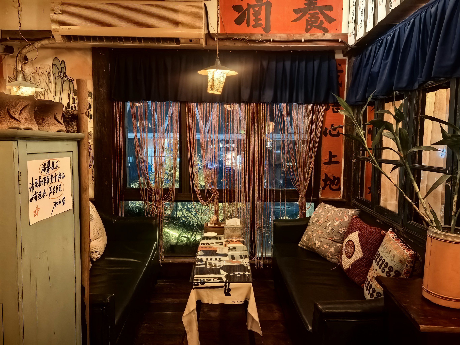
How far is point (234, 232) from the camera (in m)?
3.266
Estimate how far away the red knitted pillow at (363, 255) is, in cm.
264.5
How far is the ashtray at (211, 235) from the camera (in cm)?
328.9
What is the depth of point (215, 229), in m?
3.407
